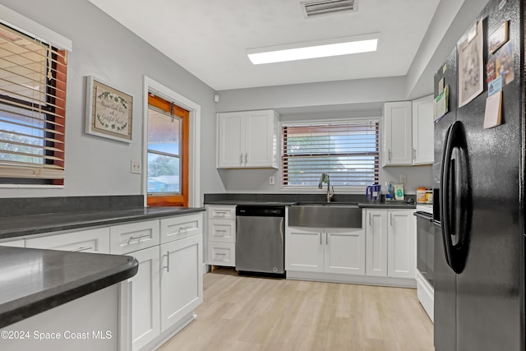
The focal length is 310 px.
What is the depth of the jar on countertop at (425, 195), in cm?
363.1
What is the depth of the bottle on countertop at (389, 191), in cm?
392.8
